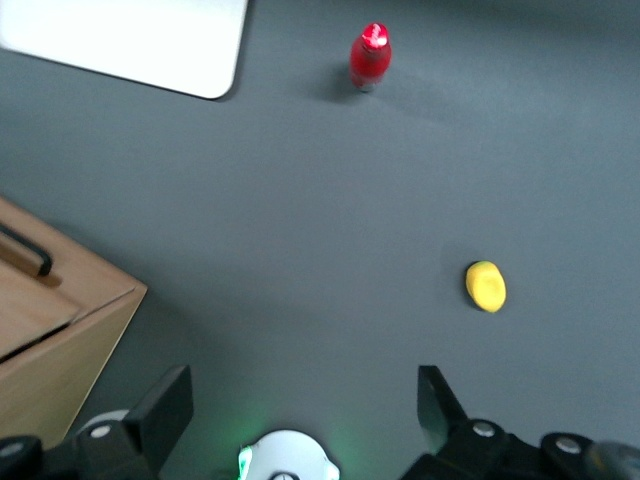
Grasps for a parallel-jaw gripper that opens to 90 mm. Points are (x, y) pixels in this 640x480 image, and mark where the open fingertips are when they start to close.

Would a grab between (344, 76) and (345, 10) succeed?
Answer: No

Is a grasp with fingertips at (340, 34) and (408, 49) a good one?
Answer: Yes

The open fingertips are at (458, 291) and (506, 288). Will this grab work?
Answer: Yes

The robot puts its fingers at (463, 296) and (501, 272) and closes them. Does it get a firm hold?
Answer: Yes

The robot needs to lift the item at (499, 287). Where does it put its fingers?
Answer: [[460, 293], [505, 277]]

